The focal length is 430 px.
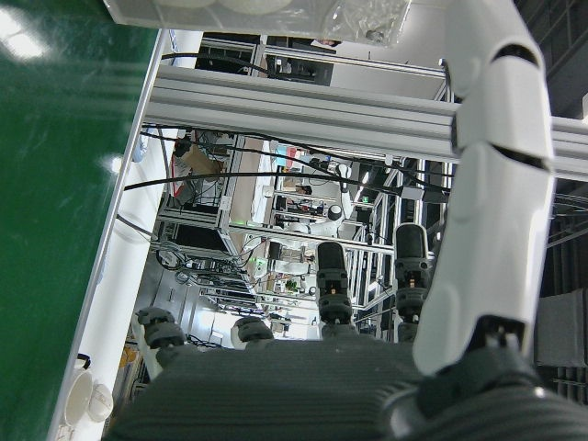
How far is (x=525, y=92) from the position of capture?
0.10 metres

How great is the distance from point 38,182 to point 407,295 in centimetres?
19.0

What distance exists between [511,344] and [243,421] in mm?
59

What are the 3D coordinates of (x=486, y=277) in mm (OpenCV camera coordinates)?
(41, 12, 91)

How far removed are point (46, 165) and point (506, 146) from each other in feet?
0.67

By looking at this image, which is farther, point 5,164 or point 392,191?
point 392,191

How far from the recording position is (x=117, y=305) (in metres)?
1.01

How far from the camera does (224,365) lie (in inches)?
4.27

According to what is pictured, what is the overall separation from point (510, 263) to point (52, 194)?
0.703ft

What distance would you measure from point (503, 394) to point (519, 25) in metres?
0.09

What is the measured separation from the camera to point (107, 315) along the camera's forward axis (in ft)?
3.15

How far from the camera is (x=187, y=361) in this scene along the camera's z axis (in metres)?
0.11

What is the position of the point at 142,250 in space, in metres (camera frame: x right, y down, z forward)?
(-0.405, 0.071, 1.133)

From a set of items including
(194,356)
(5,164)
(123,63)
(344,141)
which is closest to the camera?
(194,356)

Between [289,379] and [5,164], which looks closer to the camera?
[289,379]

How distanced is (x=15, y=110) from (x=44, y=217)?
0.187ft

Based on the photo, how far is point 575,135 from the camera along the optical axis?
479 mm

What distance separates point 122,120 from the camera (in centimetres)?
28.9

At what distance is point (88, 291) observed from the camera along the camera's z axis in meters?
0.28

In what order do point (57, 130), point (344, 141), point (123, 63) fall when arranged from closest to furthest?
point (57, 130) → point (123, 63) → point (344, 141)

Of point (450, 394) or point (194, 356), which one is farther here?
point (194, 356)

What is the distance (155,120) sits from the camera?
1.621 feet

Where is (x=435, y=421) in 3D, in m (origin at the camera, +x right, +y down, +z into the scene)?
(0.030, 0.043, 0.092)
